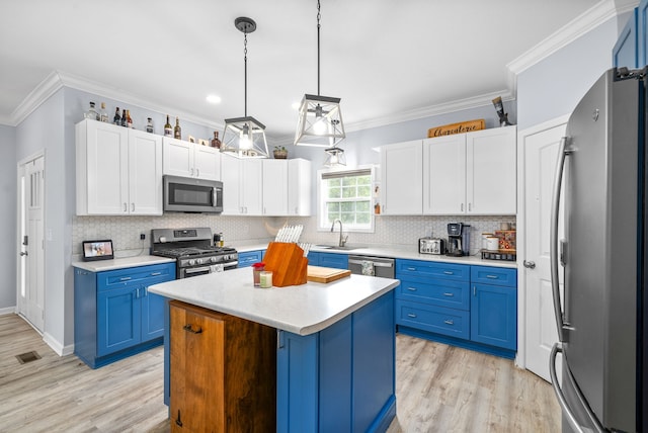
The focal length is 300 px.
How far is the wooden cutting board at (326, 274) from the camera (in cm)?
217.6
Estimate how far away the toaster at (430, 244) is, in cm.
373.0
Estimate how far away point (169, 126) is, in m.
3.758
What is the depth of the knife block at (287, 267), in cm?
199.0
